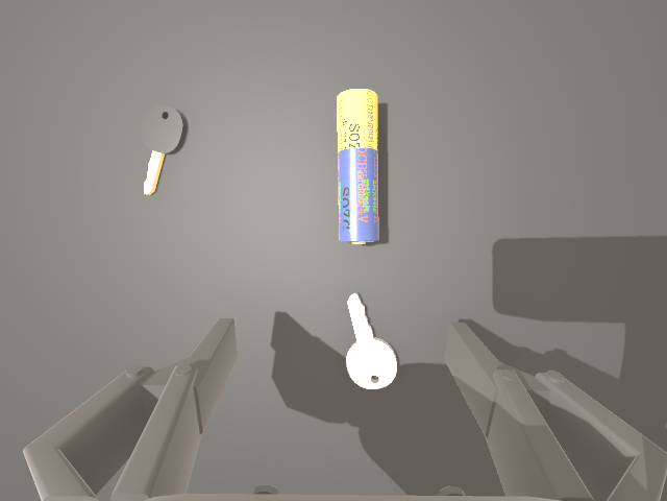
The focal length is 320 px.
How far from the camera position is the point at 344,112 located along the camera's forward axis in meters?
0.14

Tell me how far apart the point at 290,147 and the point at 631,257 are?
0.16 metres

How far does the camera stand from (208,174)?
0.17 meters

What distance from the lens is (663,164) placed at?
5.12 inches

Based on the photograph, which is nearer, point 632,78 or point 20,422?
point 632,78

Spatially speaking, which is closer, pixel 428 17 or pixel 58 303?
pixel 428 17

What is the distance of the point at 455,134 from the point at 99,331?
0.23 metres

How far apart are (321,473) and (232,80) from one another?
21.0 cm

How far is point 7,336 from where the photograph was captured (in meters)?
0.21

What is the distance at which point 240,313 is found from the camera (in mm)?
173

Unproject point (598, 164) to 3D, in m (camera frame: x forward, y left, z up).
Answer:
(0.135, -0.111, 0.036)

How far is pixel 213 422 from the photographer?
0.591ft

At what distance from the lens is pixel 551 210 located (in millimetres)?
139

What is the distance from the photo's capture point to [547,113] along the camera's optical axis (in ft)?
0.45

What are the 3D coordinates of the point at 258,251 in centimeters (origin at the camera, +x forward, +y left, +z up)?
(16.9, 3.9, 0.0)

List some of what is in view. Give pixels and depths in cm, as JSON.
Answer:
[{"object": "battery", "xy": [357, 166], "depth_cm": 13.7}, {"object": "key", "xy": [368, 352], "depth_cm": 15.6}]

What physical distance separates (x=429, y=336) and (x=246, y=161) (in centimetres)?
12.7

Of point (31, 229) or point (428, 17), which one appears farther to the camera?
point (31, 229)
